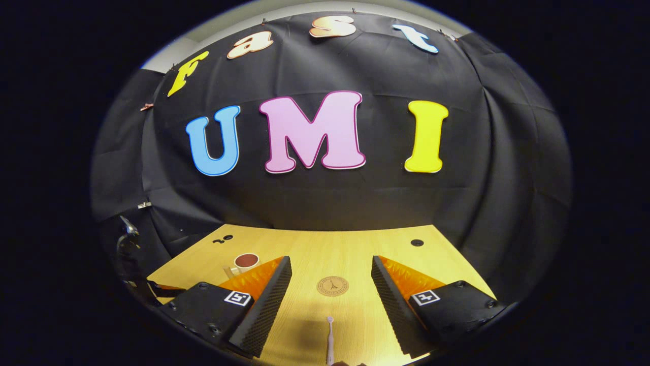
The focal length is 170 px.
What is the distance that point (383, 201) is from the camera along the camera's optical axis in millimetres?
606

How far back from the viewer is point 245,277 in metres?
0.101

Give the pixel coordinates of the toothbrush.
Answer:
[330,342]

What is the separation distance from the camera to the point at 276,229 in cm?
71.3

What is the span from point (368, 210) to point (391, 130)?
0.355 m

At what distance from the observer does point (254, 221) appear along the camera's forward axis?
2.309 feet

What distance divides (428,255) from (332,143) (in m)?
0.556

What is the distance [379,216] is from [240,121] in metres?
0.699

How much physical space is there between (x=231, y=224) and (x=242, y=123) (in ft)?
1.845

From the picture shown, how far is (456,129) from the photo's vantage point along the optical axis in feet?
1.494

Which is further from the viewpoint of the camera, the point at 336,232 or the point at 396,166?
the point at 336,232

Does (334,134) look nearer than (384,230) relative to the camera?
Yes

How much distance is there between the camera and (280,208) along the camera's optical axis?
65.7cm

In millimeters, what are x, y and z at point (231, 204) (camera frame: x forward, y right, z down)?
(671, -441, 87)

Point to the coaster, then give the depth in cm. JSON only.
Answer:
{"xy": [332, 286], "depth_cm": 36.5}

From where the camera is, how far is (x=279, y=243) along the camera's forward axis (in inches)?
23.29

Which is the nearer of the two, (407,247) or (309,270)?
(309,270)

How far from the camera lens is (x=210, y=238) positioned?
0.603m

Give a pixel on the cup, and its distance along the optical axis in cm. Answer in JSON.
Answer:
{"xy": [246, 261], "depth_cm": 37.2}

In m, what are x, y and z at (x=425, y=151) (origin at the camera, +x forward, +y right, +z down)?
(0.511, 0.367, -0.153)
